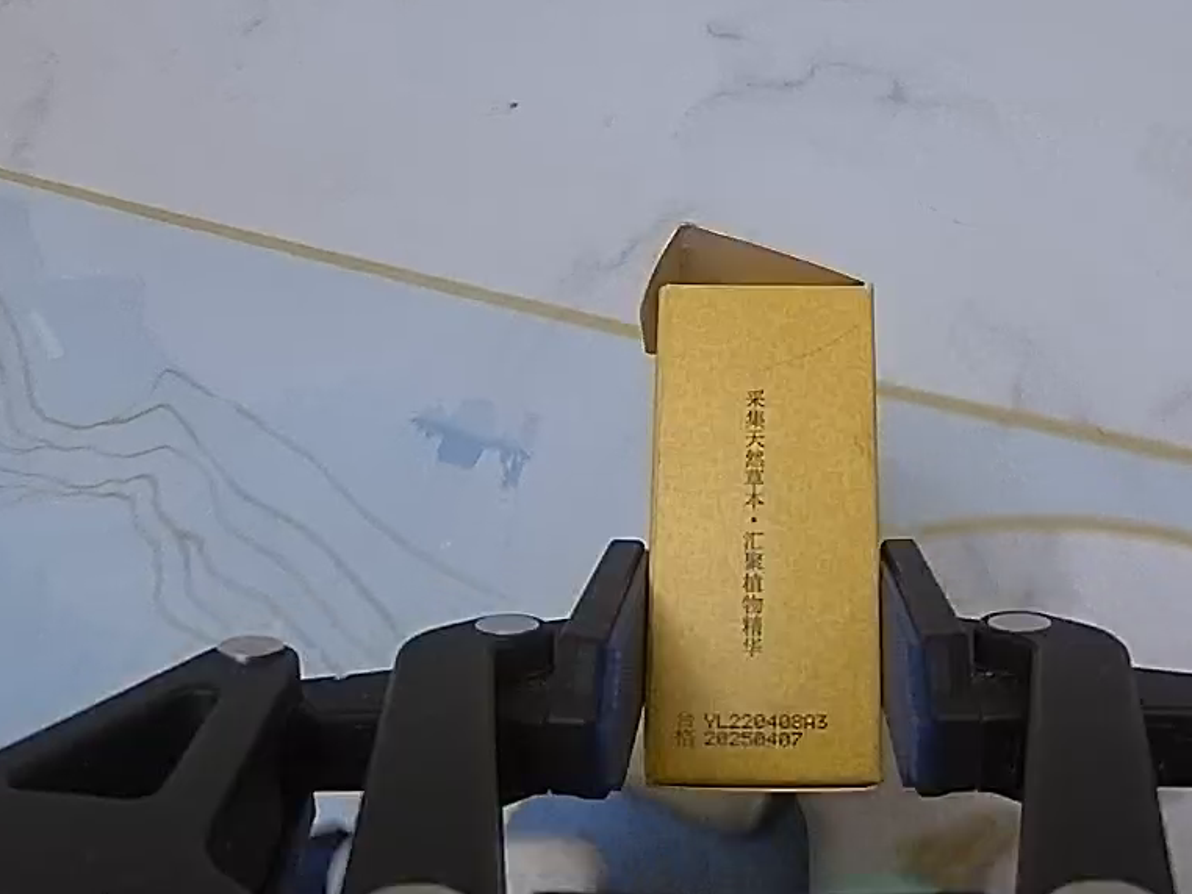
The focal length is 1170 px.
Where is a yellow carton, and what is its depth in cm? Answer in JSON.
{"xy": [767, 677], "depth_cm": 12.6}
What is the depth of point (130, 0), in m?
0.416
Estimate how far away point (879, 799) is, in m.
0.227
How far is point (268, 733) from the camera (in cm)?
7.7
